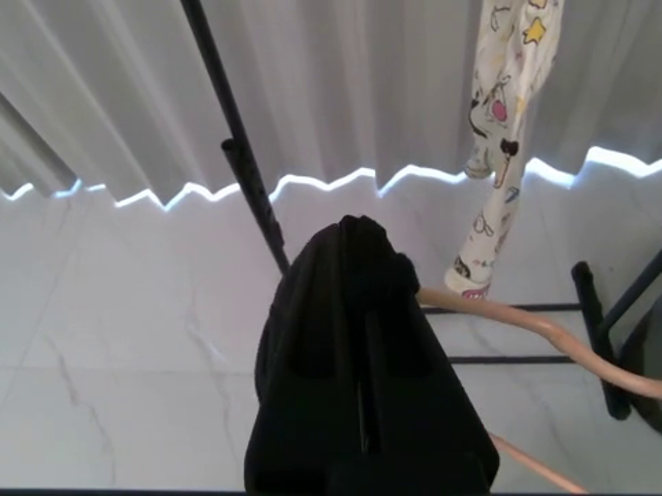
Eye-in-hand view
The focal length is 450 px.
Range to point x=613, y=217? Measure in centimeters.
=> 130 centimeters
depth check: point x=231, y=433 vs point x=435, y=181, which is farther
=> Point x=435, y=181
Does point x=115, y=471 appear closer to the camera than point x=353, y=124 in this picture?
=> Yes
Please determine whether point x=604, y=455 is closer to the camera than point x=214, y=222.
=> Yes
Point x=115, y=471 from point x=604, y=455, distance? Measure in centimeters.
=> 113 centimeters
